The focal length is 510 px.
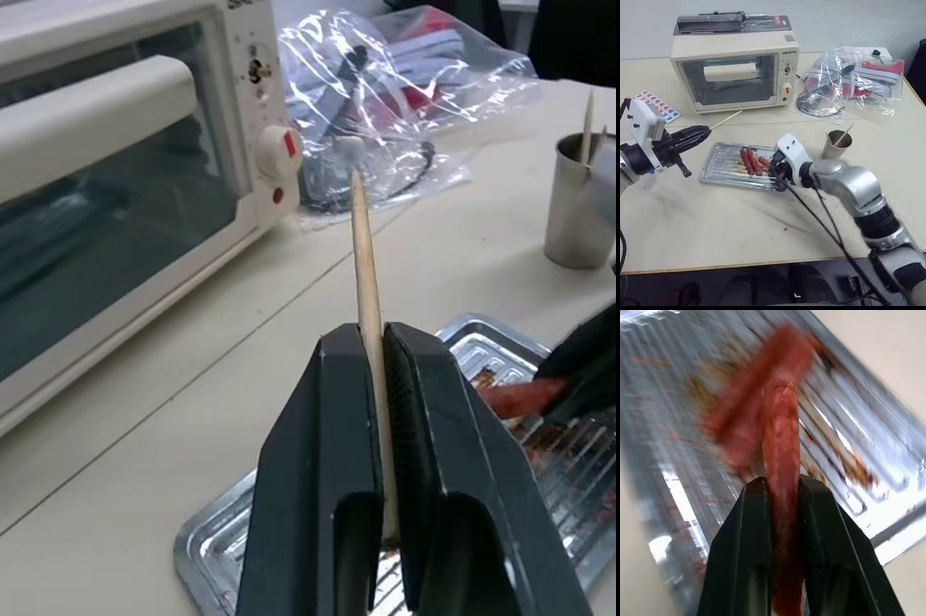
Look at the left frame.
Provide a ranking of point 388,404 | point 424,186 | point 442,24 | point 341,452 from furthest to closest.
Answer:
point 442,24, point 424,186, point 388,404, point 341,452

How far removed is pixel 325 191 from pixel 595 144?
23.4cm

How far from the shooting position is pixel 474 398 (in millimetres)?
73

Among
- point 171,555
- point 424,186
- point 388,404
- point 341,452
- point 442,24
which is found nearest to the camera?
point 341,452

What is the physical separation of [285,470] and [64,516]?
265 mm

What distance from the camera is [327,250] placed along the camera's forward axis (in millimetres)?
440

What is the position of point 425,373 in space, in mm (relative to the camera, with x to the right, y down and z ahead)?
(18, 10, 75)

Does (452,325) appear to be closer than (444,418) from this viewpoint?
No

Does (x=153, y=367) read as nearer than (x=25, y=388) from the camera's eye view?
No

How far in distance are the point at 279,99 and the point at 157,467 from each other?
0.873 ft

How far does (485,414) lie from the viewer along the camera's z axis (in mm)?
70

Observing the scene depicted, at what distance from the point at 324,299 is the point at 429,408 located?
1.060 feet

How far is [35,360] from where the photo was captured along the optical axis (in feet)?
0.964

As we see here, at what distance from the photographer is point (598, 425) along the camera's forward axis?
26.2 centimetres

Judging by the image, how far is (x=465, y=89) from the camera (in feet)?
1.812

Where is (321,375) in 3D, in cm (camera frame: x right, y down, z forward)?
(0.2, 1.0, 7.6)

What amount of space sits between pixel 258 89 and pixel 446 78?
11.48 inches

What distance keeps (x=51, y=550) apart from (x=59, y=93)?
0.750ft

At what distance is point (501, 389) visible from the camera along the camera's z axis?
0.260m

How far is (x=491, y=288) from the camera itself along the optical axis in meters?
0.373

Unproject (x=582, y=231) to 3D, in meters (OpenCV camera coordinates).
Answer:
(0.199, -0.056, 0.357)

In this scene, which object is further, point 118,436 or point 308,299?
point 308,299

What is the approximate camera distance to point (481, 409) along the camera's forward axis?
7.1 centimetres
